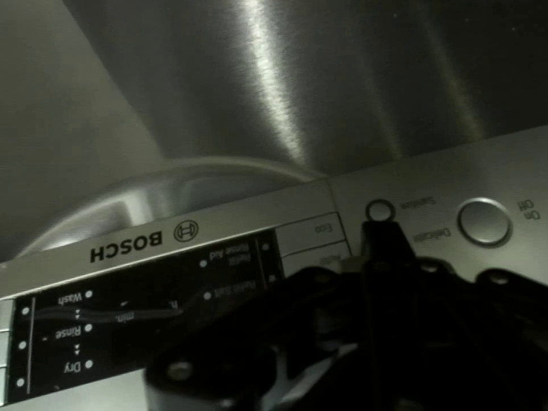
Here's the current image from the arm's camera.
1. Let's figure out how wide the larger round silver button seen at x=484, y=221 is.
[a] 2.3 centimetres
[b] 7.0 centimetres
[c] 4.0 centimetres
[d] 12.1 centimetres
a
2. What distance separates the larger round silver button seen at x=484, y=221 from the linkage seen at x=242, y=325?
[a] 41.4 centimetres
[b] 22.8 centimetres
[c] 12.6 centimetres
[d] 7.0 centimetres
c
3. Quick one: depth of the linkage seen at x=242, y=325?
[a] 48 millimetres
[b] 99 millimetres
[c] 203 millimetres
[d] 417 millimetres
b
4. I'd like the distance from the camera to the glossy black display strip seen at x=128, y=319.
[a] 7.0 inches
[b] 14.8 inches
a
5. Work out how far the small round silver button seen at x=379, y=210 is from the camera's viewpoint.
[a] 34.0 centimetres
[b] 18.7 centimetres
b
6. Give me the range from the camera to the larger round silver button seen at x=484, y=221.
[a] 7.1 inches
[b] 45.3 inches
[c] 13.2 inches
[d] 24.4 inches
a
